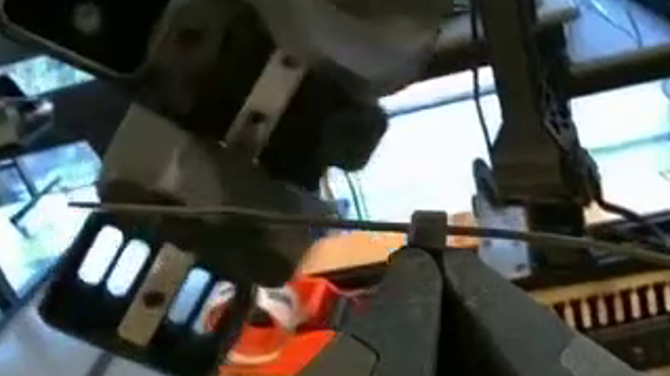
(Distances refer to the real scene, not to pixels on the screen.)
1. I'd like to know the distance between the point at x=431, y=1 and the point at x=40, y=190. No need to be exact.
435 centimeters
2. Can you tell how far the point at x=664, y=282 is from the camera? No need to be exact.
58 centimeters
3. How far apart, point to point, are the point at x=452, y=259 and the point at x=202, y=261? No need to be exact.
12 centimeters
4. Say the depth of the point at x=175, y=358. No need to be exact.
21 centimeters
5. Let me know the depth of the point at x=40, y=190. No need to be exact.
416 centimeters
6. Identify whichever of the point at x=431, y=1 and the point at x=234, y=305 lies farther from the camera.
the point at x=234, y=305
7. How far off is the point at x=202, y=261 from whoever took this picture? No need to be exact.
20 centimeters
